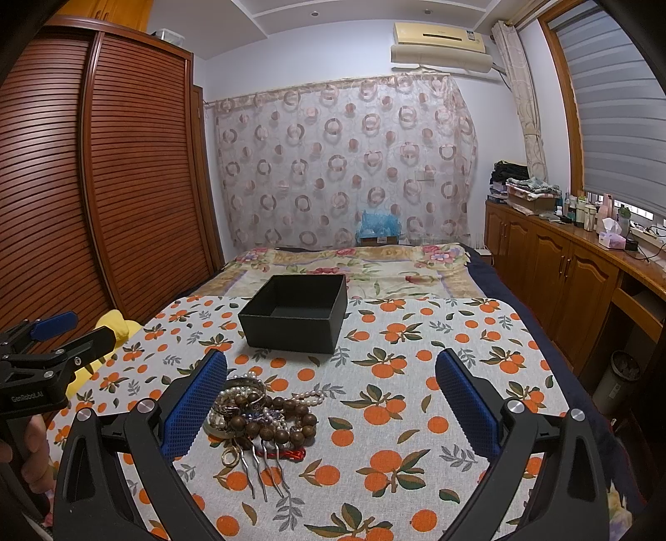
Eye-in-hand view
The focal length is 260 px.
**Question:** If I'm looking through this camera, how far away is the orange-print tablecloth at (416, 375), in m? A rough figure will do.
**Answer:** ~0.27 meters

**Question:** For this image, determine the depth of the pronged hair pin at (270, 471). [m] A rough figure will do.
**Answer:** ~0.18 meters

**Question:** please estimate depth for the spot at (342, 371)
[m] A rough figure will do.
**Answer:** ~0.30 meters

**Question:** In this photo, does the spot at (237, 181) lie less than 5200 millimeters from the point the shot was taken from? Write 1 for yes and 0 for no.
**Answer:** 1

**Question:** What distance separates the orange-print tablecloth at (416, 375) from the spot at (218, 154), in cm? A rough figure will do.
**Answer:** ~250 centimeters

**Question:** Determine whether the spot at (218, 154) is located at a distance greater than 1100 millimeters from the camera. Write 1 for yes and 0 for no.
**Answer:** 1

